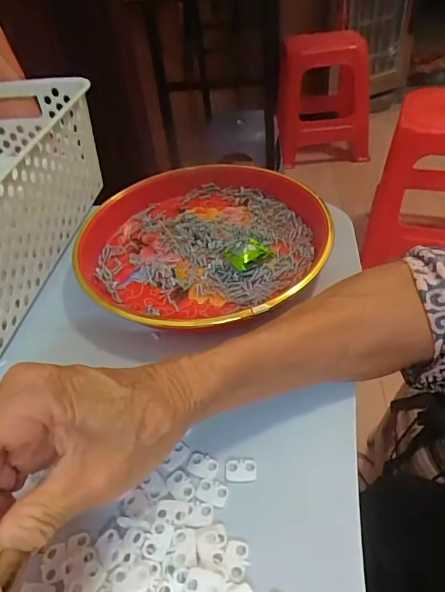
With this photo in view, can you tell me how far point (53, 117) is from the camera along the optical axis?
0.487m

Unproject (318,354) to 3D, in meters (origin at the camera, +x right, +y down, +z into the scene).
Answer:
(0.058, 0.035, 0.265)

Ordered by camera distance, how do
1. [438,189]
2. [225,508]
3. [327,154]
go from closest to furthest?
[225,508], [438,189], [327,154]

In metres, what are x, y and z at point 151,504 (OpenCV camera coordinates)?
(-0.040, 0.116, 0.246)

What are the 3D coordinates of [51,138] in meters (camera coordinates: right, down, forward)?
(-0.152, -0.140, 0.393)

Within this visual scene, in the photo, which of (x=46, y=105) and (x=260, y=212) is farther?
(x=46, y=105)

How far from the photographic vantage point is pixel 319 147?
2.291m

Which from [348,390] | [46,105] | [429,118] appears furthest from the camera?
[429,118]

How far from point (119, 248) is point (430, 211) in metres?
1.616

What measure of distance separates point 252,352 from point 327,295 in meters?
0.070

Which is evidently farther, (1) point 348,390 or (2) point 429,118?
(2) point 429,118

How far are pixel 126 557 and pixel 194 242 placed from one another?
0.262 metres

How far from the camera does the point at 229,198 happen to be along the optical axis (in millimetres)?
468

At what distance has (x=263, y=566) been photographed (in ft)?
0.732

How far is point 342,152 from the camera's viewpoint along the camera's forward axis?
243.9 centimetres

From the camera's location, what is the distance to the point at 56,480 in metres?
0.192

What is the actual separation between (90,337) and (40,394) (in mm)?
166

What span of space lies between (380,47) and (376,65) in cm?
15.8

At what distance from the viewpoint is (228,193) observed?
47.3cm

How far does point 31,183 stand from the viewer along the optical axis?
0.362 metres

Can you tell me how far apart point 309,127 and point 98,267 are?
1.986 metres

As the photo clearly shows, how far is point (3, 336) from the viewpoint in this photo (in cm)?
33.7
